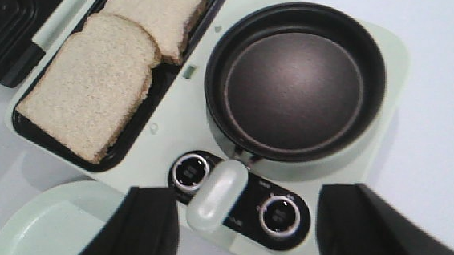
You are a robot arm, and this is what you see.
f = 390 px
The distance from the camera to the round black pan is 380 millimetres.
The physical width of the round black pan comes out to 161 millimetres.
